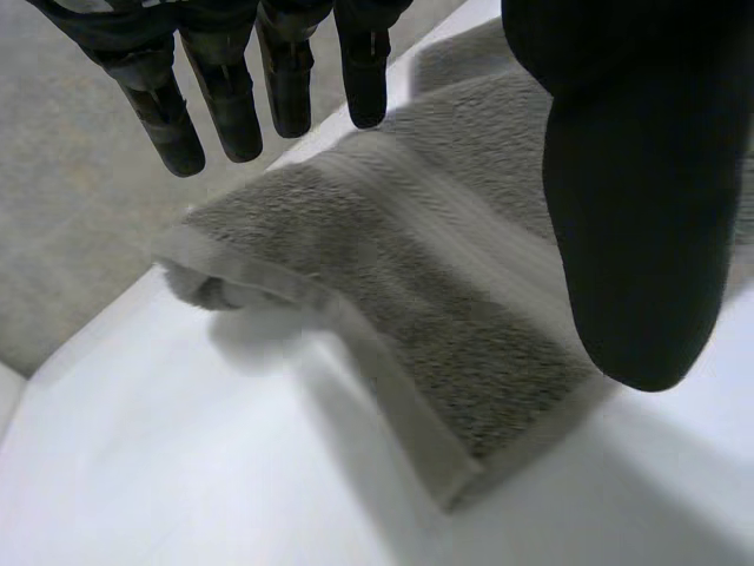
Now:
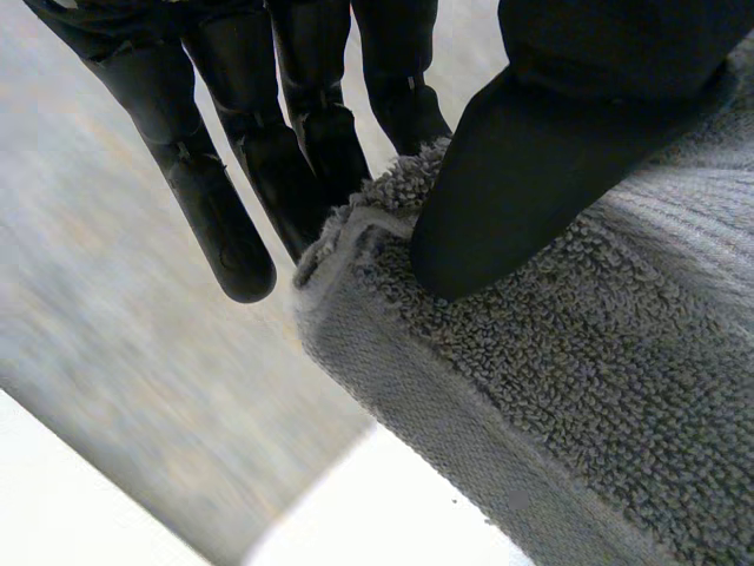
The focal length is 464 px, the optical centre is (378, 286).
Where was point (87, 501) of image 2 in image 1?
out of view
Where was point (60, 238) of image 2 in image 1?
out of view
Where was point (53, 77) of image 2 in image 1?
out of view
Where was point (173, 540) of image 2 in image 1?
out of view
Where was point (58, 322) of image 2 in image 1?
out of view
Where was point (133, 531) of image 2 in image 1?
out of view
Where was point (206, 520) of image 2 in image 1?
out of view
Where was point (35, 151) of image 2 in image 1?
out of view
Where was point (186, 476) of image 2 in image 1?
out of view
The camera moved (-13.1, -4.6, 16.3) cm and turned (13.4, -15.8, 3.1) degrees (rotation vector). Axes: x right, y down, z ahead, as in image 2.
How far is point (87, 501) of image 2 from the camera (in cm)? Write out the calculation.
In image 1: out of view, so can't triangulate
Depth ≈ 46.1 cm
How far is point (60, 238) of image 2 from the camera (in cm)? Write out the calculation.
In image 1: out of view, so can't triangulate
Depth ≈ 50.1 cm
